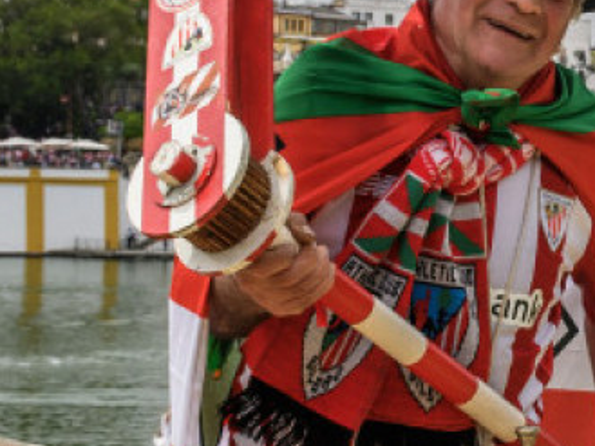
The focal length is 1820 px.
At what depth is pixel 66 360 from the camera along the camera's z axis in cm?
3127

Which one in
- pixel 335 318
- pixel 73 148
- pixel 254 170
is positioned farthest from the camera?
pixel 73 148

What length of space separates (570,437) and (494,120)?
60cm

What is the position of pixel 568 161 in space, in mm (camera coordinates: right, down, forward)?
(412, -93, 2745)

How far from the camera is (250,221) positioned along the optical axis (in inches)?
83.2

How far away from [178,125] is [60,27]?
6822cm

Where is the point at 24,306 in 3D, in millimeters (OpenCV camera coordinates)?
(-6083, 1854, 41661)

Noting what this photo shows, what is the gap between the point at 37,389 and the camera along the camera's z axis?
91.5ft

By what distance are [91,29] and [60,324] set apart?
3421cm

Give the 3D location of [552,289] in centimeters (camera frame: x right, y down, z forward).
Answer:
(38, 10, 271)

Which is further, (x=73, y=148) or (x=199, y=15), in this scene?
(x=73, y=148)

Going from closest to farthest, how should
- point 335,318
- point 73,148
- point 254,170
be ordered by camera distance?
point 254,170
point 335,318
point 73,148

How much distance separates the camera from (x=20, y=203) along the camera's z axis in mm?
57067

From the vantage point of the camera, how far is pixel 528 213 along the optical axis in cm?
270

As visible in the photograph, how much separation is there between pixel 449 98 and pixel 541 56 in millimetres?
171

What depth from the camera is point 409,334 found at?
2.37 m

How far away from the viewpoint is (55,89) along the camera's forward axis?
71161 millimetres

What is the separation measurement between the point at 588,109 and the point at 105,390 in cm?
2502

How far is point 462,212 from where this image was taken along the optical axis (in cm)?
263

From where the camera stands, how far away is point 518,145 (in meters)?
2.68

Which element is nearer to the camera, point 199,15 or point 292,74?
point 199,15

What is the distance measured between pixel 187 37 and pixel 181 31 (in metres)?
0.02

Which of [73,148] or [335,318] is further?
[73,148]
